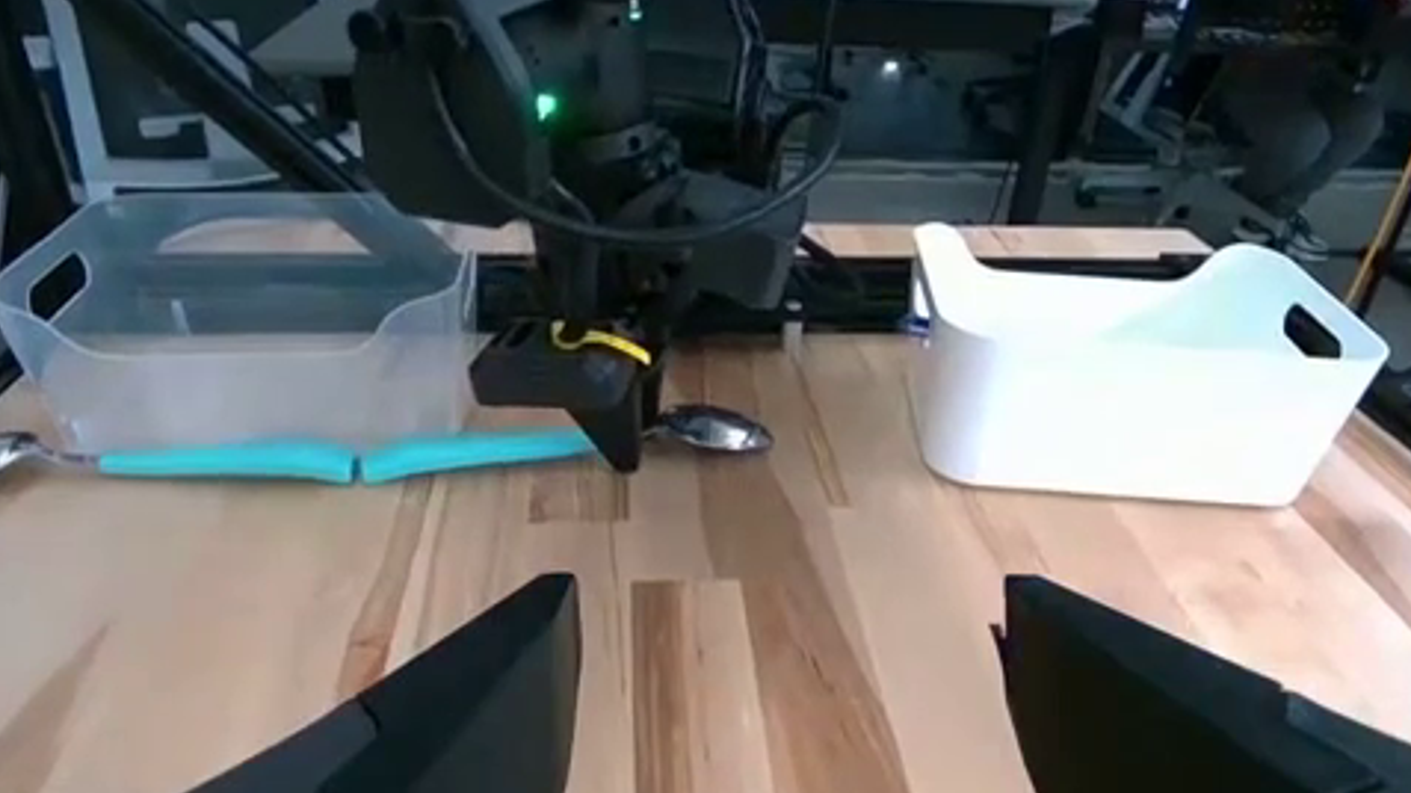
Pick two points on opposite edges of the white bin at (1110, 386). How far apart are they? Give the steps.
True span ≈ 18.9 cm
Opposite edges: (919, 353), (1367, 383)
Span in the image = √((1367 - 919)² + (383 - 353)²) = 449 px
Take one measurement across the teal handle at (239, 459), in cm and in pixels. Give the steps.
True span ≈ 11.3 cm
Opposite edges: (102, 455), (356, 464)
Span in the image = √((356 - 102)² + (464 - 455)²) = 254 px
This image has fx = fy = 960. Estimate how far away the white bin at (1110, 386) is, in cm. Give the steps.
Depth = focal length · true span / span in the image = 960 · 18.9 / 449 = 40.4 cm
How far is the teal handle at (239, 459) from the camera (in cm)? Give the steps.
Depth = focal length · true span / span in the image = 960 · 11.3 / 254 = 42.7 cm
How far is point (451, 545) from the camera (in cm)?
39.6
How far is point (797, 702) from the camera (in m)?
0.334
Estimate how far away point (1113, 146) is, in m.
3.349
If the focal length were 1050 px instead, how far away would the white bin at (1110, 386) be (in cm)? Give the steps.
Depth = focal length · true span / span in the image = 1050 · 18.9 / 449 = 44.2 cm
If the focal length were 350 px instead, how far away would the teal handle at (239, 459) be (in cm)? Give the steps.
Depth = focal length · true span / span in the image = 350 · 11.3 / 254 = 15.6 cm
